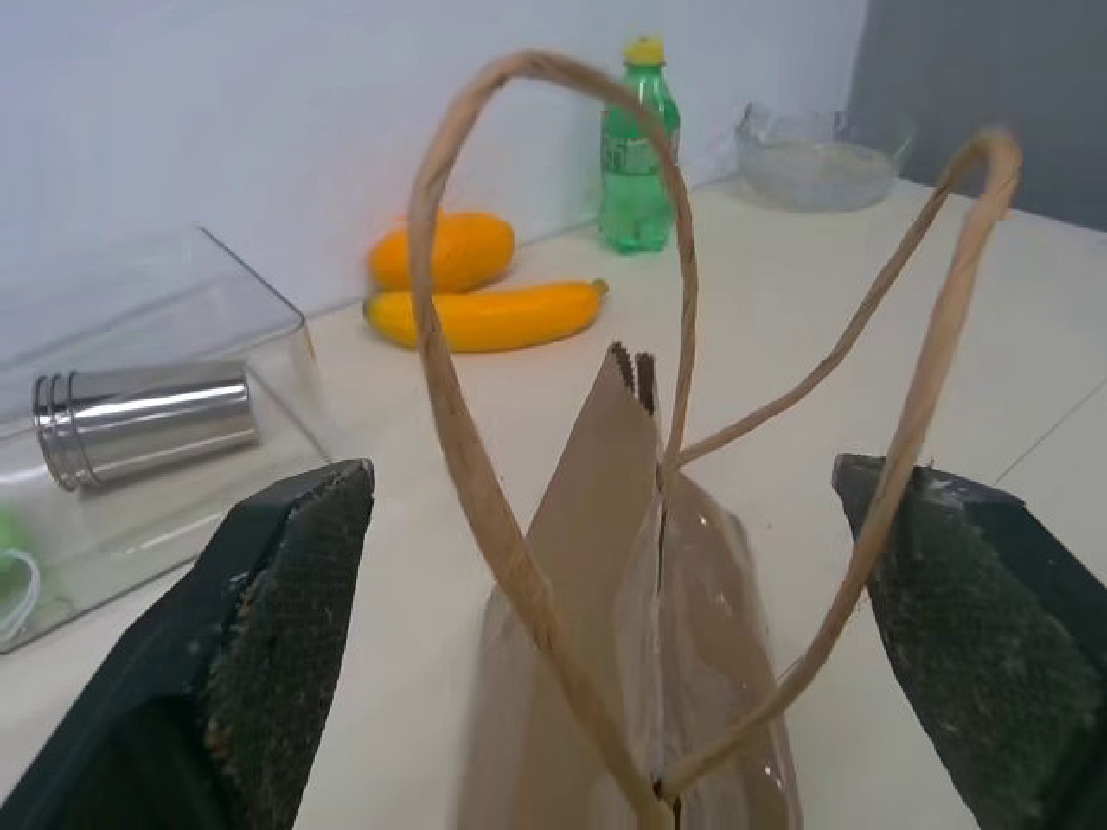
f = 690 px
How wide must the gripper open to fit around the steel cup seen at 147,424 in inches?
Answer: About 2.1 in across.
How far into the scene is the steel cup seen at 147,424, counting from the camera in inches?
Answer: About 13.5 in from the camera.
